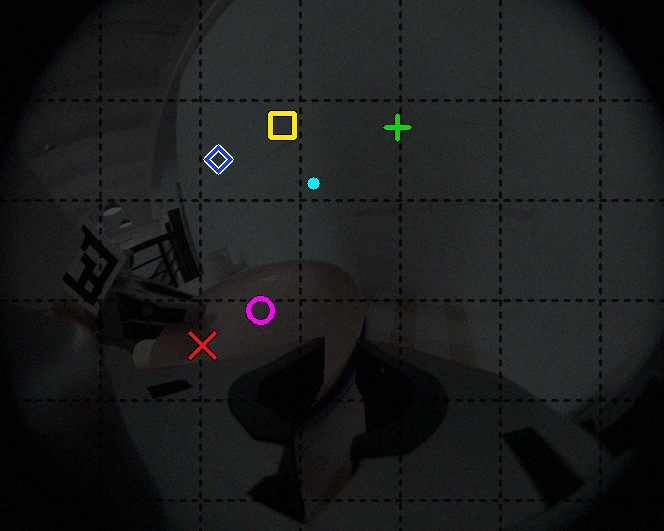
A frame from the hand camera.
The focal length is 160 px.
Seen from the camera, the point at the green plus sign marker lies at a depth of 0.17 meters.
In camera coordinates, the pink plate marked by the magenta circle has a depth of 0.20 meters.
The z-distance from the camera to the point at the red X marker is 0.15 meters.
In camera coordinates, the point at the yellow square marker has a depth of 0.24 meters.
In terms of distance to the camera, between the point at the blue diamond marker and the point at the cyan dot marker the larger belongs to the point at the blue diamond marker.
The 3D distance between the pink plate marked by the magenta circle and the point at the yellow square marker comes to 0.35 meters.
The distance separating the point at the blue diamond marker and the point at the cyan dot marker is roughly 0.42 meters.
